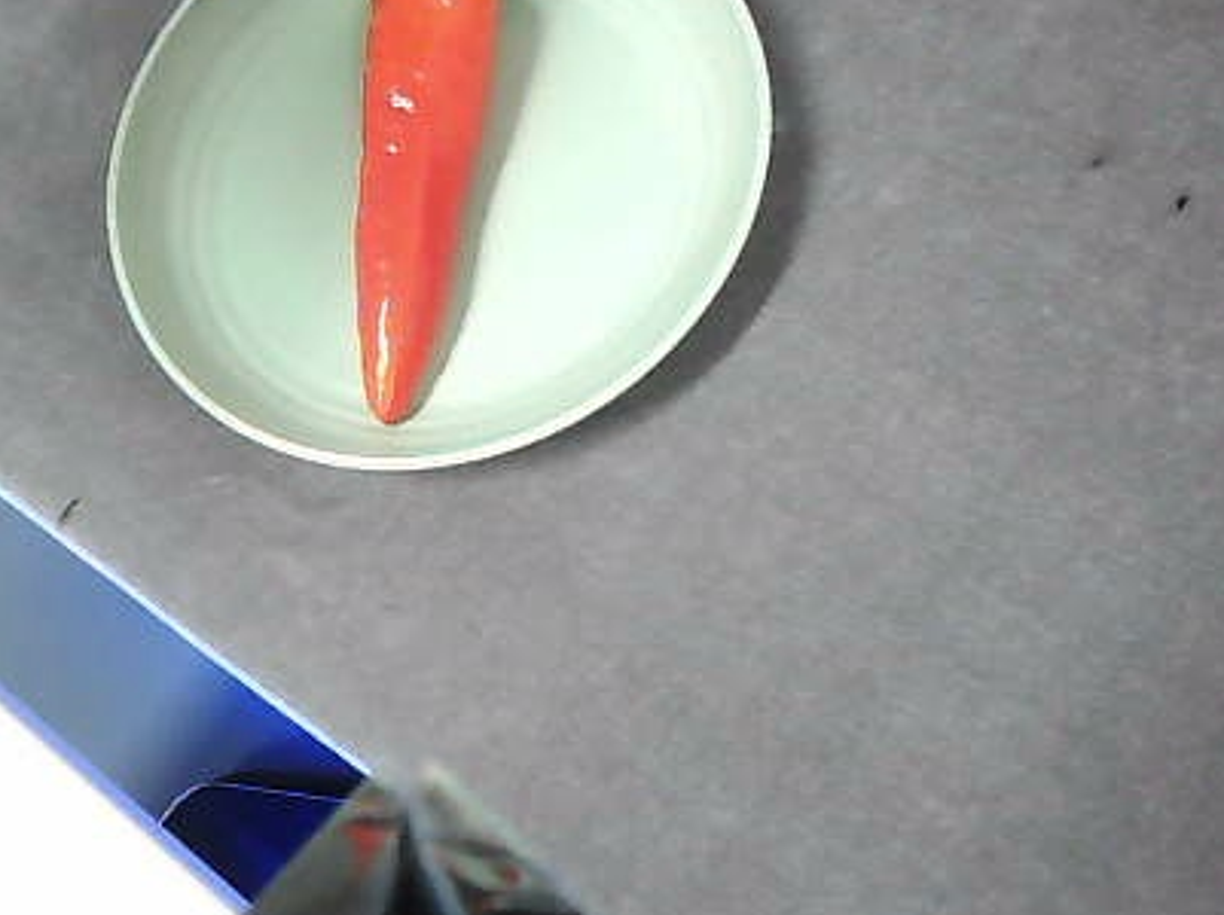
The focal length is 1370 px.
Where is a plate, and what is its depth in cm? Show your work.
Location: (624, 150)
Edge pixels: (117, 267), (767, 84)
Span in pixels = √((767 - 117)² + (267 - 84)²) = 675 px
Physical span ≈ 19.8 cm
Depth = focal length × physical span / span in pixels = 1370 × 19.8 / 675 = 40.2 cm
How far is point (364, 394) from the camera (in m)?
0.409
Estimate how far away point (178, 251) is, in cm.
44.2
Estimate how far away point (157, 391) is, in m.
0.434
